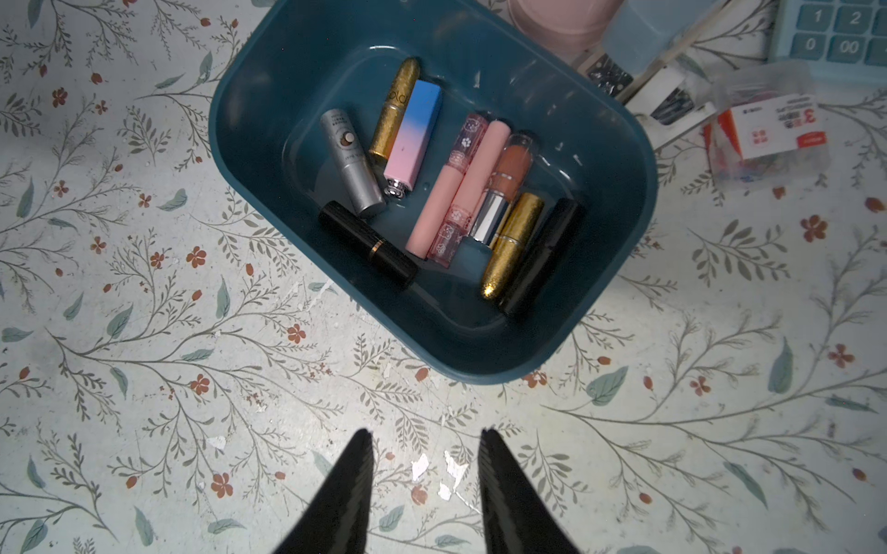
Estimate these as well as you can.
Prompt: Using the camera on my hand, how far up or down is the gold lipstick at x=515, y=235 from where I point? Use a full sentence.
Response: Seen from the wrist camera, the gold lipstick at x=515, y=235 sits off the gripper axis vertically, at 1.4 cm up.

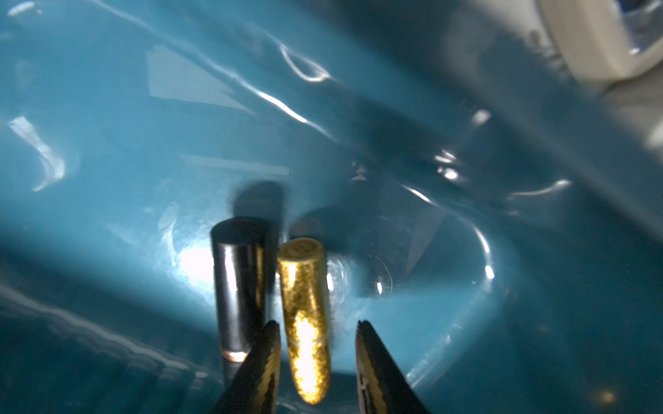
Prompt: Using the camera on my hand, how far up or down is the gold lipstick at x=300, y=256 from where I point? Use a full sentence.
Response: Seen from the wrist camera, the gold lipstick at x=300, y=256 sits off the gripper axis vertically, at 3.6 cm up.

